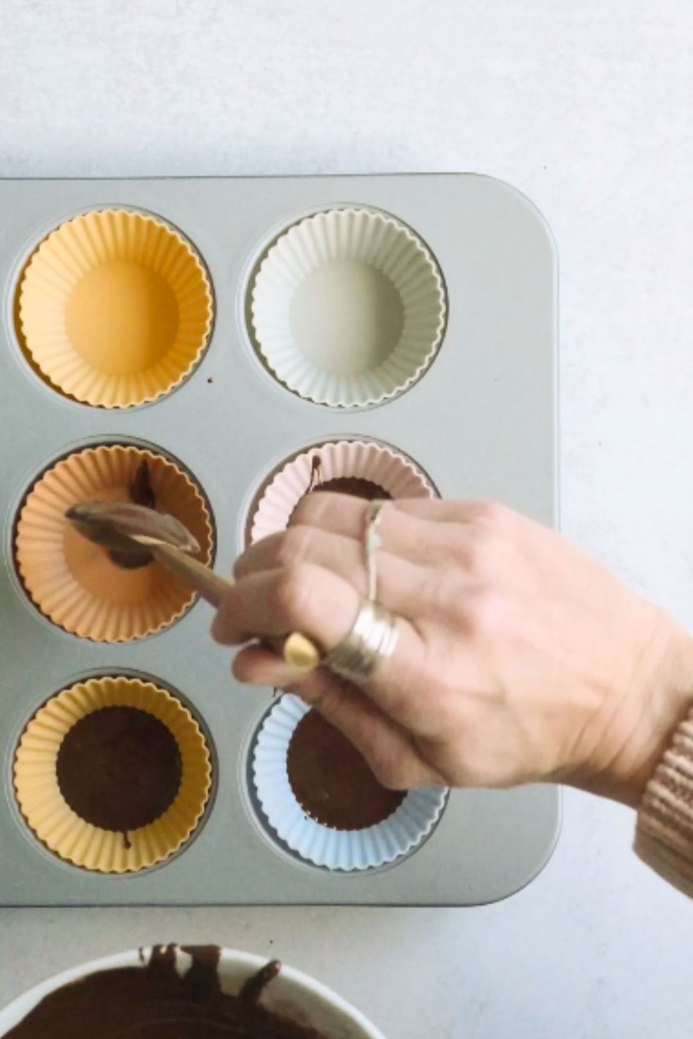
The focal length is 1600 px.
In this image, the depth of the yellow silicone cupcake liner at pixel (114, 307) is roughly 58.2 cm.
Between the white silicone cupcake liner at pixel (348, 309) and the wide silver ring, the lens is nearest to the wide silver ring.
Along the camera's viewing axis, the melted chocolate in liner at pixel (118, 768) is 56.4 cm out.
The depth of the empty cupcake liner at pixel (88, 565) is 56.9 cm.
